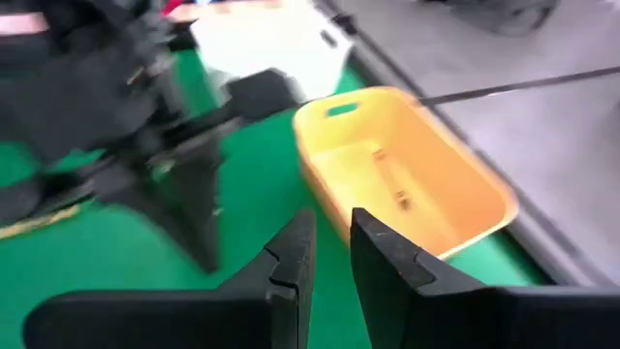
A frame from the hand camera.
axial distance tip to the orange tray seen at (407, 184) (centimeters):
26
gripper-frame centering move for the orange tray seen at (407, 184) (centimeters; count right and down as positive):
[11, 9]
